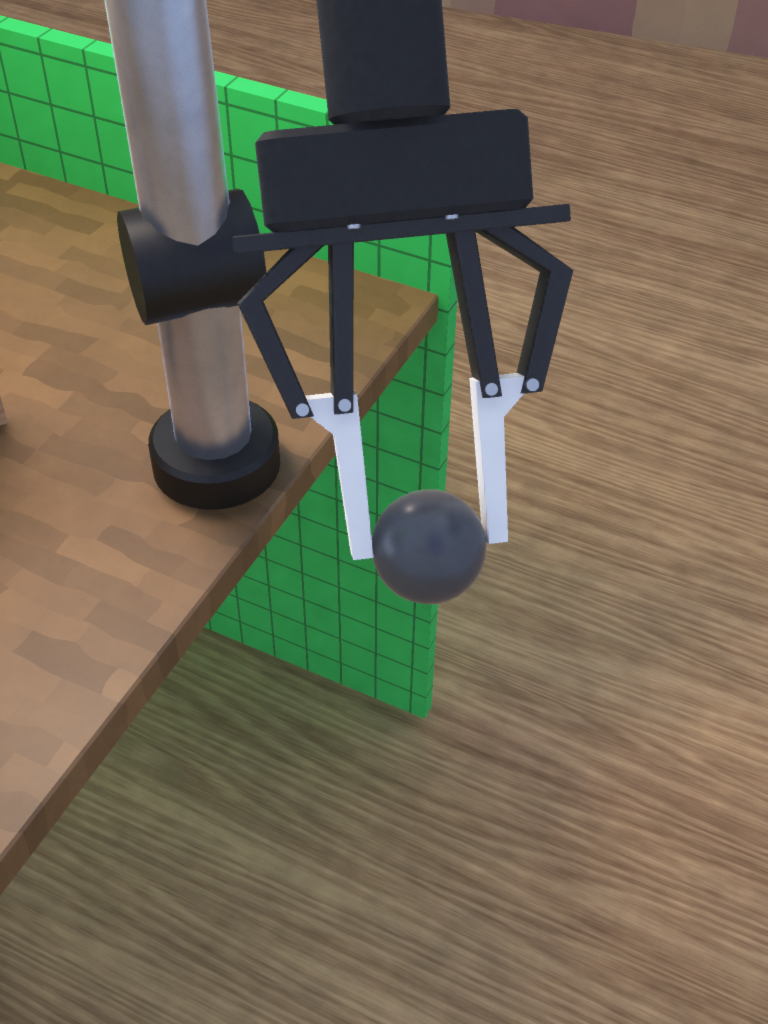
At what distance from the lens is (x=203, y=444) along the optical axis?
2.941 feet

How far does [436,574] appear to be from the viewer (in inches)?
17.64

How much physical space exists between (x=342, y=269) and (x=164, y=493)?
1.700ft

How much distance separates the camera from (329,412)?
0.45m

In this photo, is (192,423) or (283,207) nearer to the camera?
(283,207)

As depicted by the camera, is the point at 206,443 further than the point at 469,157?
Yes

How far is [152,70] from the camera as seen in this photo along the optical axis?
70.6 centimetres

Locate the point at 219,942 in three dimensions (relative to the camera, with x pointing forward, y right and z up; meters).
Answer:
(1.364, -0.178, -0.467)

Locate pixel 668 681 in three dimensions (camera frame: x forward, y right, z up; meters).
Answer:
(1.611, 0.365, -0.217)

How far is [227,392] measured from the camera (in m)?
0.87

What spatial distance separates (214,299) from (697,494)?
1192mm

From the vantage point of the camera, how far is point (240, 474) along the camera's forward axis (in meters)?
0.90

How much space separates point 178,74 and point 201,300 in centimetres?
14.3

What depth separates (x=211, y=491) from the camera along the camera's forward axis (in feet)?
2.96

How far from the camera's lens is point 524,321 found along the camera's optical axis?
2125mm

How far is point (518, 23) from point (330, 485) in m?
1.93

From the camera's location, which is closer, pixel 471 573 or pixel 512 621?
pixel 471 573
